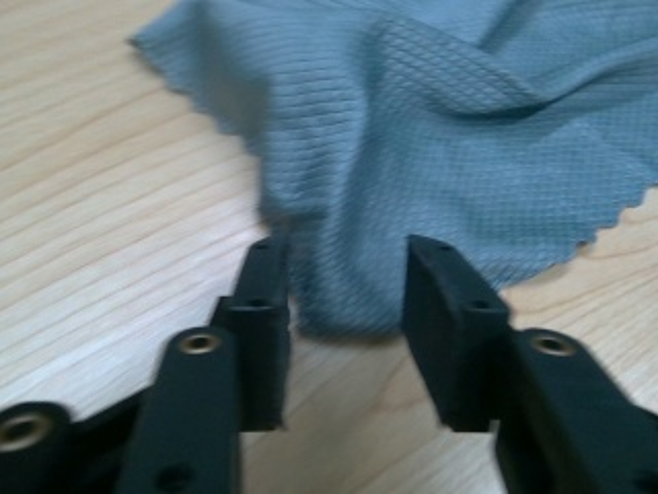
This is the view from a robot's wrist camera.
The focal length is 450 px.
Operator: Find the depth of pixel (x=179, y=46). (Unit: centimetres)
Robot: 15.4 centimetres
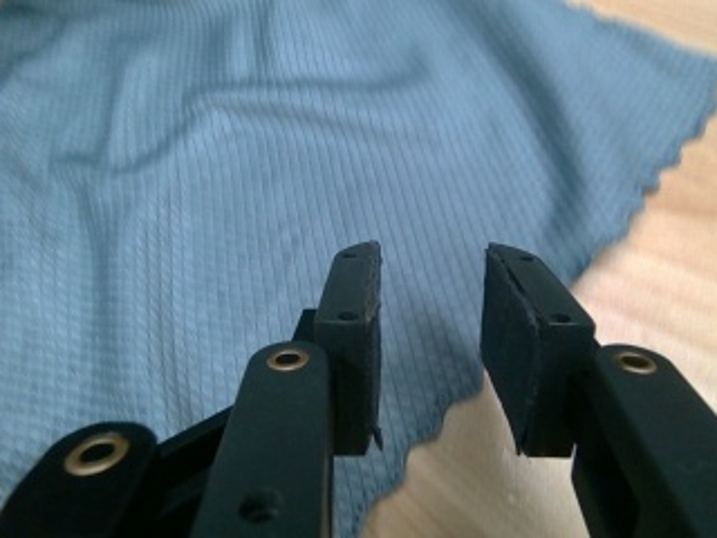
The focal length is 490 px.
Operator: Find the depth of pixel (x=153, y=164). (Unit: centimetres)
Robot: 15.7 centimetres
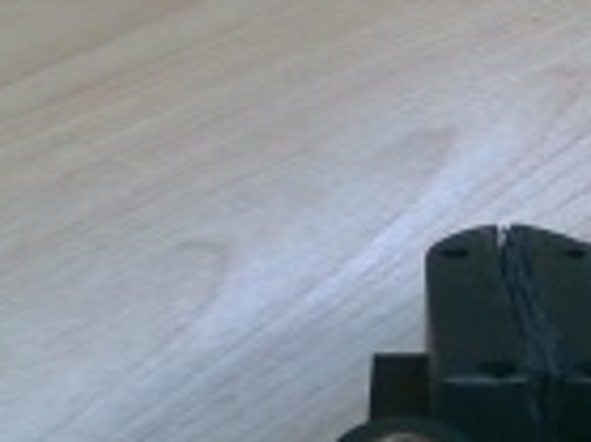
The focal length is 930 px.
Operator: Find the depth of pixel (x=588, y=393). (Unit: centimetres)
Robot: 7.8 centimetres
